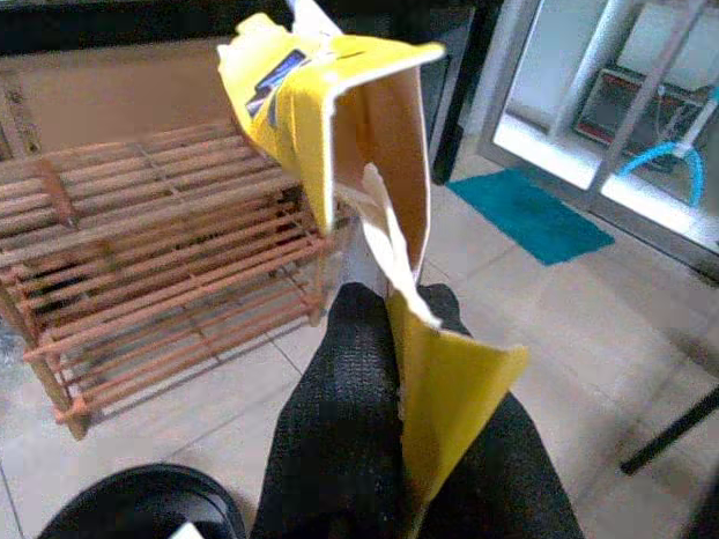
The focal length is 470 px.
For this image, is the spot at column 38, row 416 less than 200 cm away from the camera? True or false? true
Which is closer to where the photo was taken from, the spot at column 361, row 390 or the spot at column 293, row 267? the spot at column 361, row 390
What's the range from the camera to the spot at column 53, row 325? approximately 76.0 cm
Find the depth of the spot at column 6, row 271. approximately 68.7 cm
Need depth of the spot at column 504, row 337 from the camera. approximately 114.8 cm
